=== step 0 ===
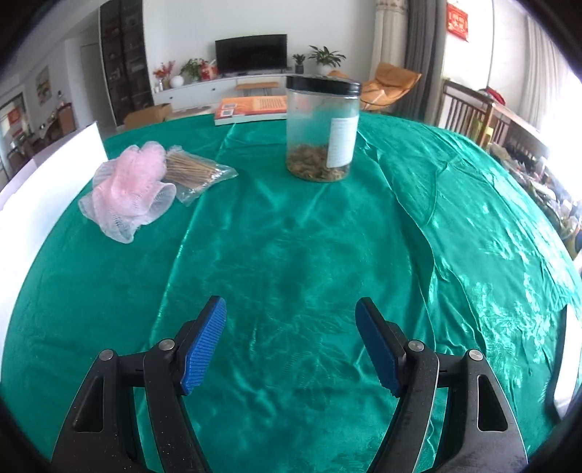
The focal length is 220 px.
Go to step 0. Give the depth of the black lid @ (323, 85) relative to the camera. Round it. Depth: 18 cm.
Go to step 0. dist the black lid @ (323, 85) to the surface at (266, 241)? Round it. About 16 cm.
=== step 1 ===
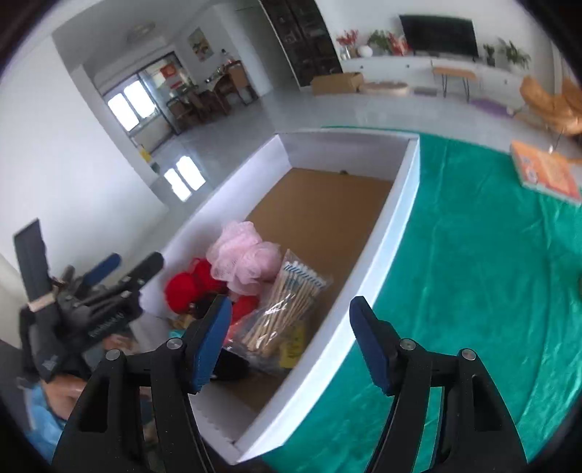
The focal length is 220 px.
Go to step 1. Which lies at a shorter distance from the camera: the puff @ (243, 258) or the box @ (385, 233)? The box, by the look of it.
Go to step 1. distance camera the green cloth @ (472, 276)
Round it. Depth: 22 cm.
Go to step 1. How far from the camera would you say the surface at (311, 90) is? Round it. Roughly 268 cm.
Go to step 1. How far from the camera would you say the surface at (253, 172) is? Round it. That's 45 cm.
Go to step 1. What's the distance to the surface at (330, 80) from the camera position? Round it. 217 cm.
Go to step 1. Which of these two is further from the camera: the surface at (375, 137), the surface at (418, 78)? Probably the surface at (418, 78).
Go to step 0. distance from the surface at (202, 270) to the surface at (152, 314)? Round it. Approximately 5 cm.
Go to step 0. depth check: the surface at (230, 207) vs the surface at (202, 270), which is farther The surface at (230, 207) is the farther one.
